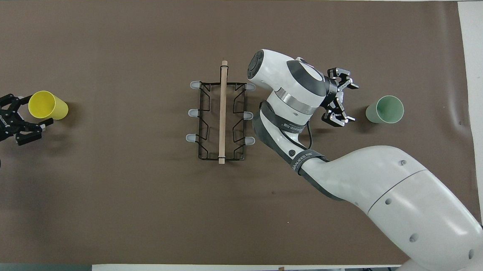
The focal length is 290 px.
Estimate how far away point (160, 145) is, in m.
0.849
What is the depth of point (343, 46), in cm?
88.2
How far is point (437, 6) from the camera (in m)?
0.891
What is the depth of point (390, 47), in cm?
88.2
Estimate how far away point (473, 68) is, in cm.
87.9
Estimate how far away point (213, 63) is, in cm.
87.9
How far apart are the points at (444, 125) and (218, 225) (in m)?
0.728
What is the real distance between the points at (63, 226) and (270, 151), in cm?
63.0
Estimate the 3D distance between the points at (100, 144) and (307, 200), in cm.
62.6
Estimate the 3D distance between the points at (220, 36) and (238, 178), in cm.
43.6
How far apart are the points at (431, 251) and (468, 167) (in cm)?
67.5
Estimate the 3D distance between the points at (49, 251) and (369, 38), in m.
1.130
